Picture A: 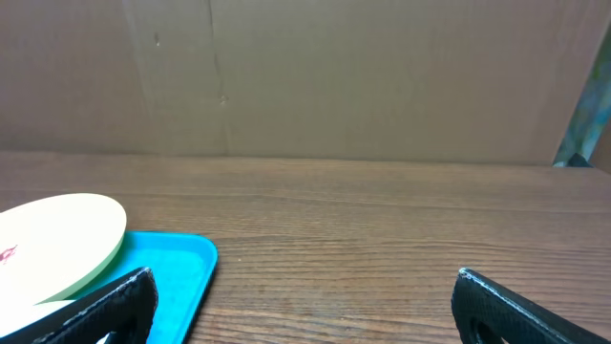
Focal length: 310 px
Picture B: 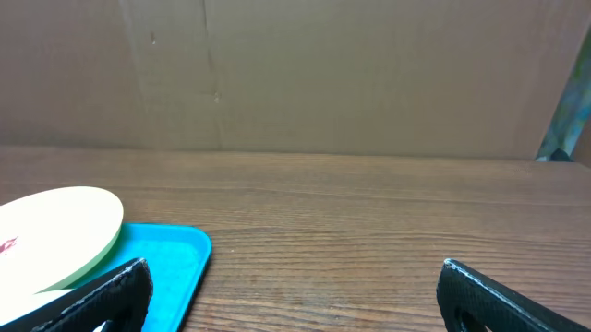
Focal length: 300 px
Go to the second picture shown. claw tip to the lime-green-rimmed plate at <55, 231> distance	0.415 m.
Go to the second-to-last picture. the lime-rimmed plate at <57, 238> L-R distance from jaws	Left by 0.303 m.
